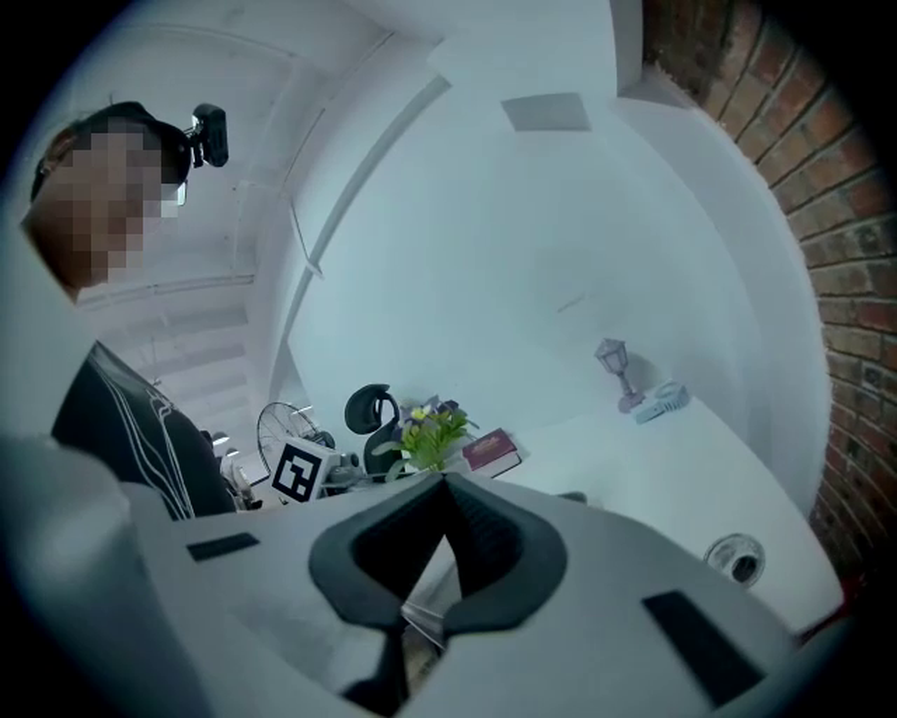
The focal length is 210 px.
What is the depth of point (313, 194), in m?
0.998
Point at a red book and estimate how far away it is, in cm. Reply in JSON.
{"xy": [491, 455], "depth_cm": 54.7}
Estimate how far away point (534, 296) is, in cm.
56.9
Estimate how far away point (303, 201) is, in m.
1.076
